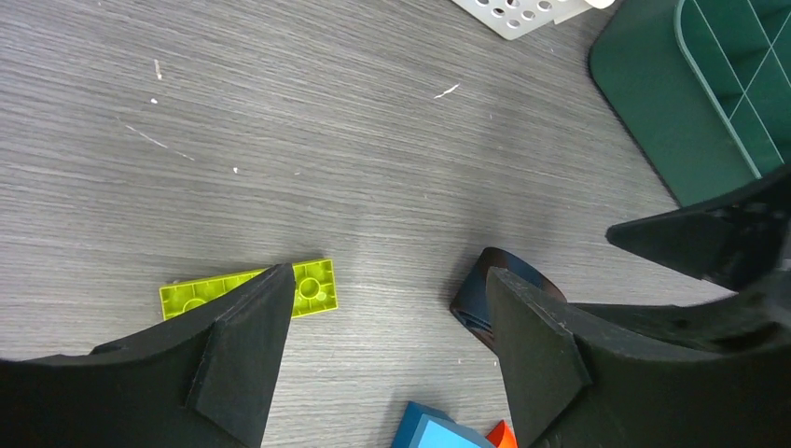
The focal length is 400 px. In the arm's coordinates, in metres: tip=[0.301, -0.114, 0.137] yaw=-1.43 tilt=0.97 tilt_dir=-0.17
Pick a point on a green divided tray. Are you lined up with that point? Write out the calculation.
Green divided tray: at (690, 60)
Going straight down, the gripper lands at: (314, 259)
Error right in the picture: about 0.241 m
Error up in the picture: about 0.139 m
Picture right, in the arm's axes = (cos(yaw), sin(yaw)) = (cos(-1.43), sin(-1.43)) = (0.140, -0.990)
Picture up, in the arm's axes = (-sin(yaw), cos(yaw)) = (0.990, 0.140)
Move = error right * picture right + error up * picture up = 0.241 * (0.140, -0.990) + 0.139 * (0.990, 0.140) = (0.171, -0.219) m
New position = tip + move = (0.301, -0.114) + (0.171, -0.219) = (0.472, -0.333) m
Distance to move = sqrt(0.171^2 + (-0.219)^2) = 0.278 m
Lined up (within 0.02 m)? 0.278 >= 0.02, so no
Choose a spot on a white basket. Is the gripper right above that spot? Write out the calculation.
White basket: at (504, 22)
Going straight down, the gripper lands at: (314, 259)
Error right in the picture: about 0.135 m
Error up in the picture: about 0.173 m
Picture right, in the arm's axes = (cos(yaw), sin(yaw)) = (cos(-1.43), sin(-1.43)) = (0.140, -0.990)
Picture up, in the arm's axes = (-sin(yaw), cos(yaw)) = (0.990, 0.140)
Move = error right * picture right + error up * picture up = 0.135 * (0.140, -0.990) + 0.173 * (0.990, 0.140) = (0.190, -0.109) m
New position = tip + move = (0.301, -0.114) + (0.190, -0.109) = (0.491, -0.223) m
Distance to move = sqrt(0.190^2 + (-0.109)^2) = 0.219 m
Lined up (within 0.02 m)? 0.219 >= 0.02, so no
